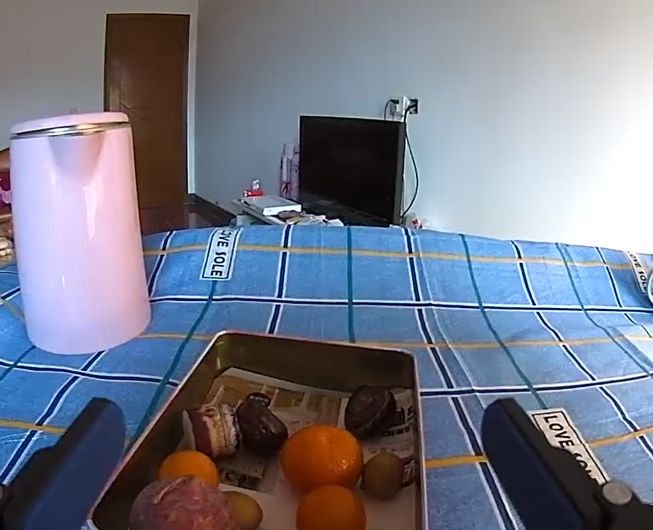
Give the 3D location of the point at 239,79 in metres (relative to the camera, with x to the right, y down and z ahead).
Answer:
(-0.684, -1.504, 3.218)

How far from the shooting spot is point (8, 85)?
293.4 centimetres

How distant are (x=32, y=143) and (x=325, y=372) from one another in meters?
0.305

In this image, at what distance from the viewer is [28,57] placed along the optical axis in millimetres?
2977

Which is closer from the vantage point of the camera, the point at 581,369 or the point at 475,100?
the point at 581,369

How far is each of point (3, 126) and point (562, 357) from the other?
4373 millimetres

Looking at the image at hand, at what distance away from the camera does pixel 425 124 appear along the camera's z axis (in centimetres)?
177.7

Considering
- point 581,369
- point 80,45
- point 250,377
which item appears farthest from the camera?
point 80,45

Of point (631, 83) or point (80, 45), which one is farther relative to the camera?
point (80, 45)

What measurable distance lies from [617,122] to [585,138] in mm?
132

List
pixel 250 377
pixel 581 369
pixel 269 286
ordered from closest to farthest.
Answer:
pixel 250 377, pixel 581 369, pixel 269 286

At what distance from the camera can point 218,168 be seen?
3826 millimetres

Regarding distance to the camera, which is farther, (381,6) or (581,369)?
(381,6)

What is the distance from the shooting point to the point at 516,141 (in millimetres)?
1427

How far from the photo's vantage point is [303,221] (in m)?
2.093

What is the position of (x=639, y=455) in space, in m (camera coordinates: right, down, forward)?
(0.247, 0.144, 0.246)

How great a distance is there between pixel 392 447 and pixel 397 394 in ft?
0.175

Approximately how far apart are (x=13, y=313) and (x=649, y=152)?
1.528 metres

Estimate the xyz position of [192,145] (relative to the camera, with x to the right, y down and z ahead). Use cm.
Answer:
(-141.4, -128.4, 432.1)

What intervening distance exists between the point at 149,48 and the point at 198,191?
5.325 feet

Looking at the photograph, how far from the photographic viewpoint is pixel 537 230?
4.667 feet

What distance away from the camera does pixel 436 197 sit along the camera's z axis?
179.3cm

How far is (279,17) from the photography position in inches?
101.86
